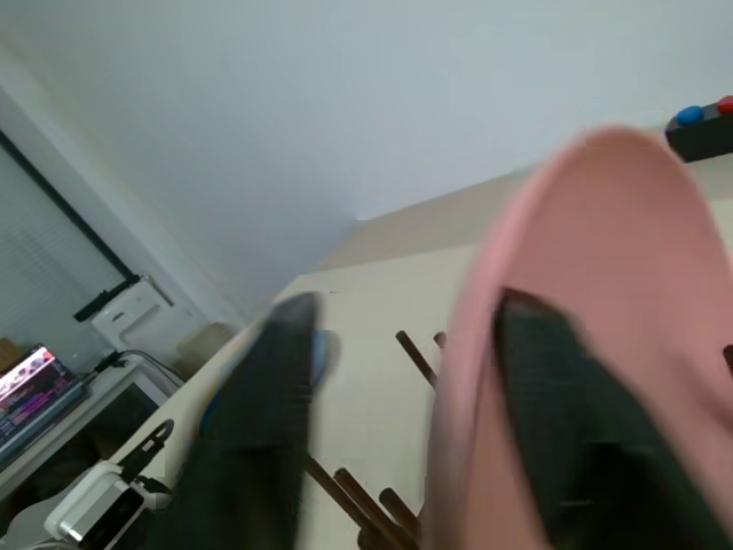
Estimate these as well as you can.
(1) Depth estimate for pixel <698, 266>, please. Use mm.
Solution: Around 161 millimeters.
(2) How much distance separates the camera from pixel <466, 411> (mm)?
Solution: It's 77 millimeters away.
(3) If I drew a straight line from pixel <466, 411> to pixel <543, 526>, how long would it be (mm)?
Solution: Around 20 millimeters.
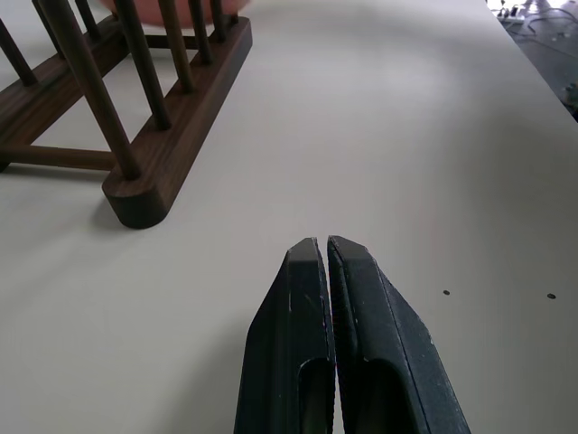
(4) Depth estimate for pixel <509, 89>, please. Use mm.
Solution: Around 242 millimeters.
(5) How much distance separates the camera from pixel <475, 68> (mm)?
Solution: It's 264 millimeters away.
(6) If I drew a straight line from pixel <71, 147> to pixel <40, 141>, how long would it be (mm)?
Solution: Around 24 millimeters.
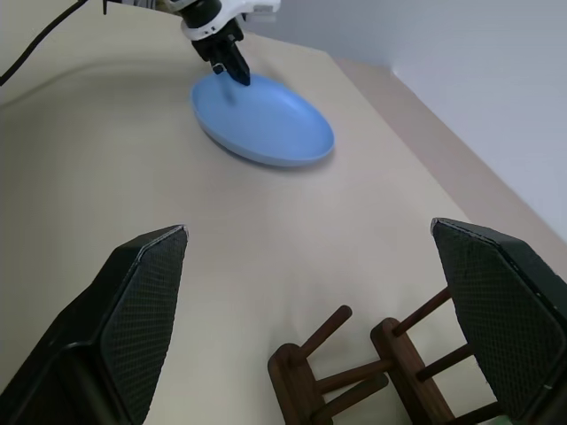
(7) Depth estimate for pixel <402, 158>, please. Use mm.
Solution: Around 560 millimeters.
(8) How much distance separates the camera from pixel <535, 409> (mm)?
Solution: It's 64 millimeters away.
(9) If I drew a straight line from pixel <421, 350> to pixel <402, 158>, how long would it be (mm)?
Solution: Around 332 millimeters.
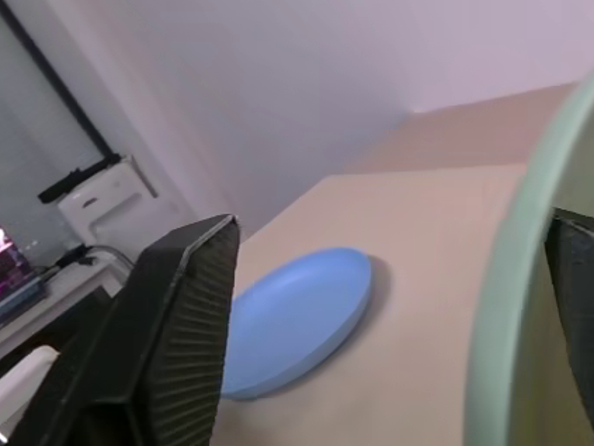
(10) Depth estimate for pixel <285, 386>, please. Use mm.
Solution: Around 459 millimeters.
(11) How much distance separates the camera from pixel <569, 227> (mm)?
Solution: It's 84 millimeters away.
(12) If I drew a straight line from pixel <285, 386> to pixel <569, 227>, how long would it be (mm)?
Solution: Around 400 millimeters.
